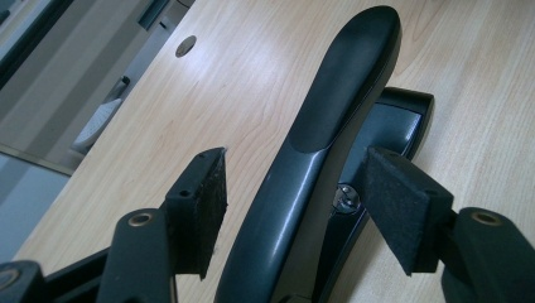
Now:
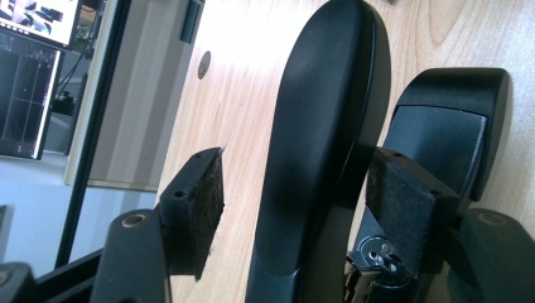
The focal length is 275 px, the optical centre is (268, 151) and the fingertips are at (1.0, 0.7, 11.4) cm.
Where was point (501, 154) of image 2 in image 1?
[422, 143]
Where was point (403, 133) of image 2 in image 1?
[369, 121]
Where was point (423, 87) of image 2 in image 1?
[387, 95]
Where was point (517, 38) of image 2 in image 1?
[441, 81]
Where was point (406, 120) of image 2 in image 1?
[373, 112]
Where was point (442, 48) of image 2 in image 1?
[399, 77]
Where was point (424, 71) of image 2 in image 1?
[387, 87]
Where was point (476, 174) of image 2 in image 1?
[408, 151]
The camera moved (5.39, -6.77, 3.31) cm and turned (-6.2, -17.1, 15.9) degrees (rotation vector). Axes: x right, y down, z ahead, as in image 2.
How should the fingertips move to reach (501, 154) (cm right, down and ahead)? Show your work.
Match in image 1: (422, 143)
Lens distortion: small
Without the rotation = (422, 143) rotated by (6.2, 17.1, -15.9) degrees = (544, 39)
Parallax in y = 39 - 154 = -115 px
Pixels from centre = 39 - 151 = -112 px
Depth = (focal length × move down - pixels from centre × move ahead) / parallax = (275 × (-6.77) - (-112) × 3.31) / (-115) = (-1861.75 - (-370.72)) / (-115) = -1491.03 / (-115) = 13.0 cm
Right of the camera ≈ 11.2 cm
Down from the camera ≈ 0.2 cm
From the fingertips = (right, down, depth) - fingertips = (11.2, 0.2, 13.0) - (1.0, 0.7, 11.4) = (10.2, -0.5, 1.6) cm
Between the fingers? no
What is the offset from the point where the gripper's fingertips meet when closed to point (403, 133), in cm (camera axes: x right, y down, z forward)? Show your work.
Match in image 1: (369, 121)
Lens distortion: small
Without the rotation = (369, 121) rotated by (6.2, 17.1, -15.9) degrees = (460, 37)
Parallax in y = 37 - 133 = -96 px
Pixels from centre = 37 - 151 = -114 px
Depth = (focal length × move down - pixels from centre × move ahead) / parallax = (275 × (-6.77) - (-114) × 3.31) / (-96) = (-1861.75 - (-377.34)) / (-96) = -1484.41 / (-96) = 15.5 cm
Right of the camera = (x - centre x) × depth / focal length = (403 - 268) × 15.5 / 275 = 7.6 cm
Down from the camera = (y - centre y) × depth / focal length = (133 - 151) × 15.5 / 275 = -1.0 cm
From the fingertips = (right, down, depth) - fingertips = (7.6, -1.0, 15.5) - (1.0, 0.7, 11.4) = (6.6, -1.7, 4.1) cm
Between the fingers? no
